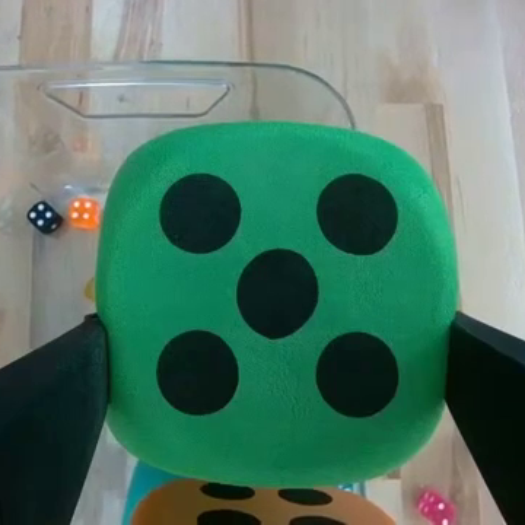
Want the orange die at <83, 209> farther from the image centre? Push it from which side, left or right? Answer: right
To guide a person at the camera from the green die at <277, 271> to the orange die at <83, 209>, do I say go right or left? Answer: left
